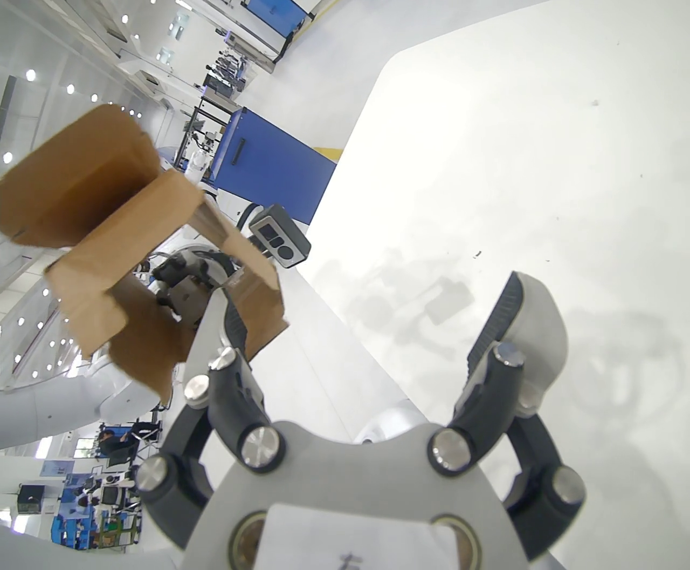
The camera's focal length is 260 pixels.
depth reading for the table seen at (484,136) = 0.37m
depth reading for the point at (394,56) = 0.62m
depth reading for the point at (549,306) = 0.08m
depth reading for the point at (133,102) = 4.96m
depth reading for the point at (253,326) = 0.17m
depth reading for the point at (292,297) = 2.13m
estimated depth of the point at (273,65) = 4.91m
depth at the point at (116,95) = 4.81m
